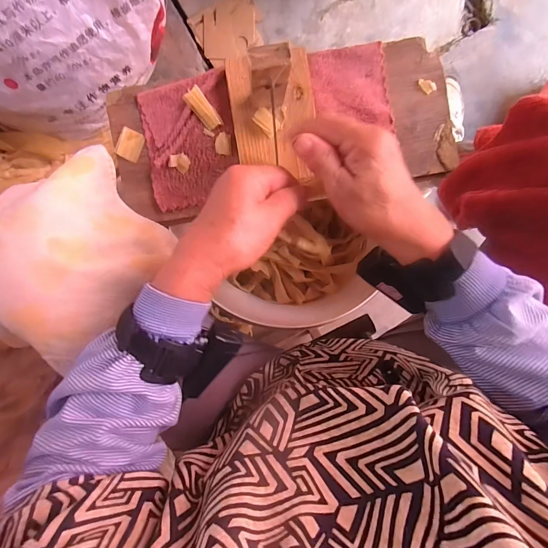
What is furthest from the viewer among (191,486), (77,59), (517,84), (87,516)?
(517,84)

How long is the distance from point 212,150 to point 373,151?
0.209 meters

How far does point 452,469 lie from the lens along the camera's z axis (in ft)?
0.571

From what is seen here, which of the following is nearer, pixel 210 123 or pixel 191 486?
pixel 191 486

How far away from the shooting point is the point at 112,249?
30.2 centimetres

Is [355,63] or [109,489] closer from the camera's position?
[109,489]

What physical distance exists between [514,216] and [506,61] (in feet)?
1.752

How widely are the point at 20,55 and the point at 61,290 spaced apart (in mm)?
383

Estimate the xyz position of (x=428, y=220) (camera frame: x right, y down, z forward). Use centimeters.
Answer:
(11.7, -4.1, 25.1)

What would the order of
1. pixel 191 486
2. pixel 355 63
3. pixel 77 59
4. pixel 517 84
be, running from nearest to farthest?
pixel 191 486 → pixel 355 63 → pixel 77 59 → pixel 517 84

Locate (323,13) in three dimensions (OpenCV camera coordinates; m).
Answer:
(0.101, -0.529, 0.672)

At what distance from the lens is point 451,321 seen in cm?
27.0

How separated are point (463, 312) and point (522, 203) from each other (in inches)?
5.93

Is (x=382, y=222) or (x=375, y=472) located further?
(x=382, y=222)

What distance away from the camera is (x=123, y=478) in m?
0.231

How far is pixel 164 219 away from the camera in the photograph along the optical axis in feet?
1.264

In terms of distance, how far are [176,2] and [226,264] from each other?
707 mm

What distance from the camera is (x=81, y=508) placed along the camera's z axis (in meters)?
0.205

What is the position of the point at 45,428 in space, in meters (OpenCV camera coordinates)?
(-0.171, 0.115, 0.248)

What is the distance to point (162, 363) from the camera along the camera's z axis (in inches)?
9.88

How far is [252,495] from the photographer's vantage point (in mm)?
207

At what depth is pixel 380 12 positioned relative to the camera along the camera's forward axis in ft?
2.198

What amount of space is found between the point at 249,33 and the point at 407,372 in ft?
2.315
